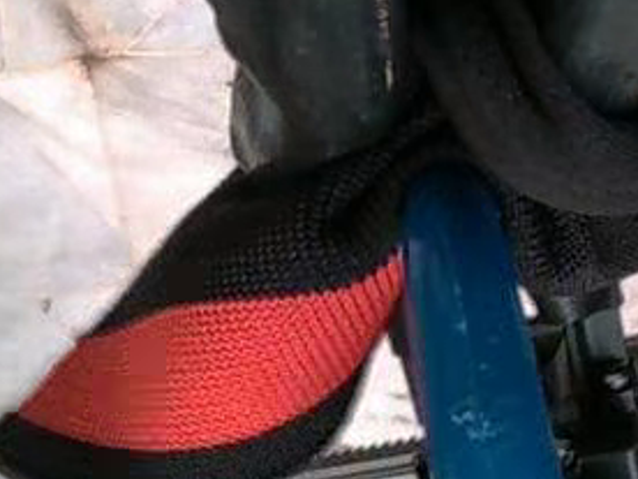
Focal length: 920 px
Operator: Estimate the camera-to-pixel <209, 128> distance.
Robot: 113.6 centimeters
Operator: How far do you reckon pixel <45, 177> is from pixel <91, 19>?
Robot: 24.8 centimeters
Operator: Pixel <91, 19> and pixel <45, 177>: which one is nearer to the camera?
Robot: Pixel <91, 19>
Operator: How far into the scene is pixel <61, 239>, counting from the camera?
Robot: 126.8 centimeters
